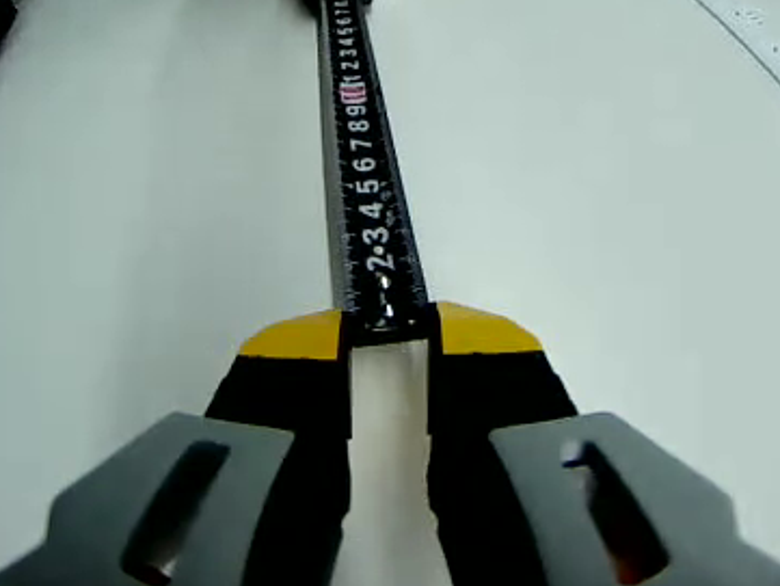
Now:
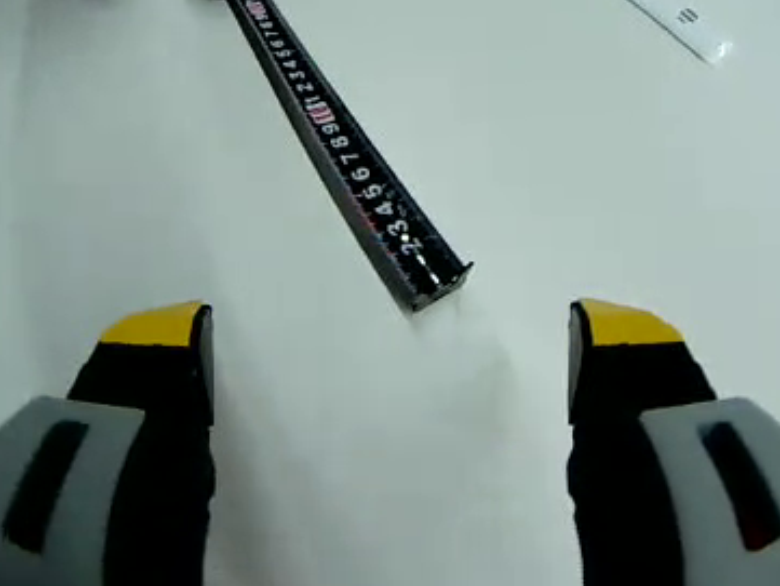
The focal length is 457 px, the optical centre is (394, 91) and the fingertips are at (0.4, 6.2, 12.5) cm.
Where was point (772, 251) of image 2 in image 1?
out of view
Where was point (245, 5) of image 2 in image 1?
[332, 22]
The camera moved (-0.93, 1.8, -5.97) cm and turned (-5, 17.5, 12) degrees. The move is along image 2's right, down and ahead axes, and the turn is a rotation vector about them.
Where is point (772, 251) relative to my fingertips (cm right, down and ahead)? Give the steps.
In image 1: out of view, so can't triangulate
Estimated depth ~ 17.0 cm
Right of the camera ~ 20.2 cm
Down from the camera ~ 8.5 cm
From the fingertips = (right, down, depth) - fingertips = (20.2, 8.5, 17.0) - (0.4, 6.2, 12.5) = (19.8, 2.3, 4.5) cm
Between the fingers? no
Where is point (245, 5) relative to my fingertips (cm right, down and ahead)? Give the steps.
In image 1: (332, 22)
Lens distortion: too large to triangulate
Estimated depth ~ 27.5 cm
Right of the camera ~ -9.4 cm
Down from the camera ~ -5.5 cm
From the fingertips = (right, down, depth) - fingertips = (-9.4, -5.5, 27.5) - (0.4, 6.2, 12.5) = (-9.8, -11.7, 15.0) cm
Between the fingers? no
